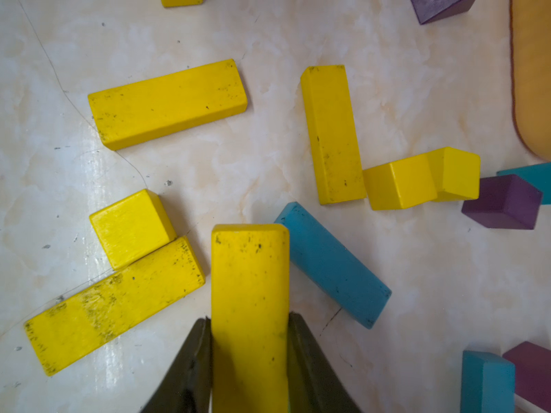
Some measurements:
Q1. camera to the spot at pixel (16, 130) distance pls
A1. 0.121 metres

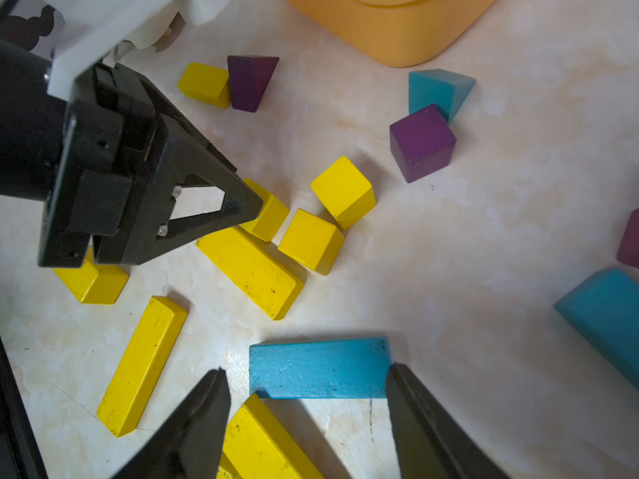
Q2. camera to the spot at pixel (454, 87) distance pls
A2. 0.158 metres

